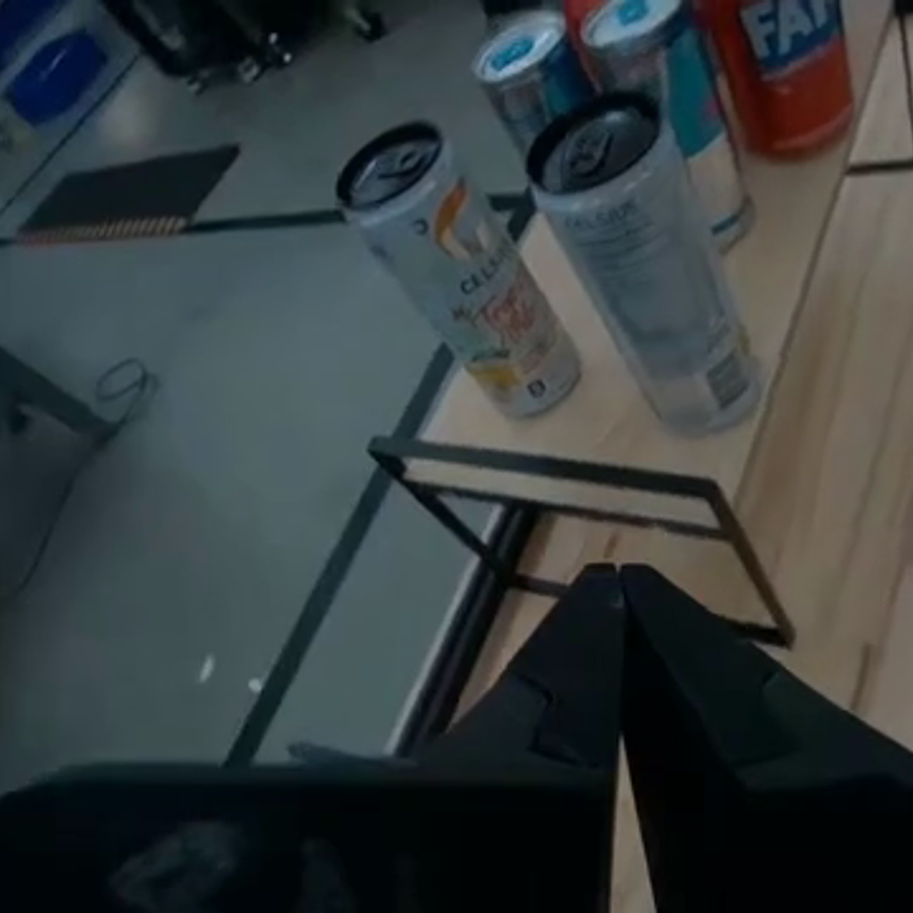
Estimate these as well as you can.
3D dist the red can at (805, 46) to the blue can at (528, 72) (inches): 5.7
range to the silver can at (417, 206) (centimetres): 34.3
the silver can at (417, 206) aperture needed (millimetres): 53
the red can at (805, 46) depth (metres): 0.420
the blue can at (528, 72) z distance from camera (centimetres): 40.0
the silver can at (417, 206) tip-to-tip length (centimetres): 15.6
